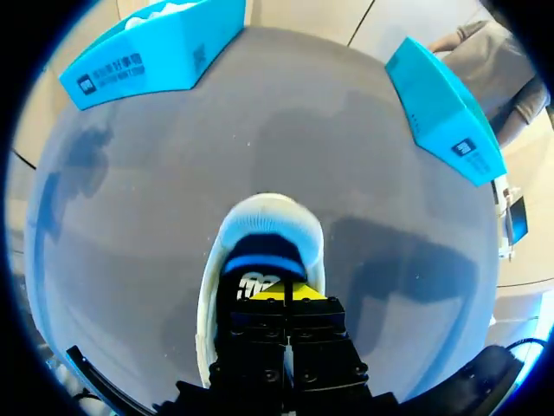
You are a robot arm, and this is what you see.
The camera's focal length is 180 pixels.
**Question:** I want to know how far pixel (300,113) is from the camera.
A: 227 mm
B: 336 mm
C: 154 mm
**Answer:** A

**Question:** Estimate the distance from the camera to pixel (197,295).
A: 61 mm
B: 38 mm
C: 97 mm
D: 155 mm
**Answer:** D

**Question:** What's the depth to pixel (223,97)?
A: 841 mm
B: 334 mm
C: 210 mm
D: 530 mm
**Answer:** C

**Question:** Compute the depth of pixel (313,122) in camera coordinates.
A: 228 mm
B: 38 mm
C: 125 mm
D: 69 mm
**Answer:** A

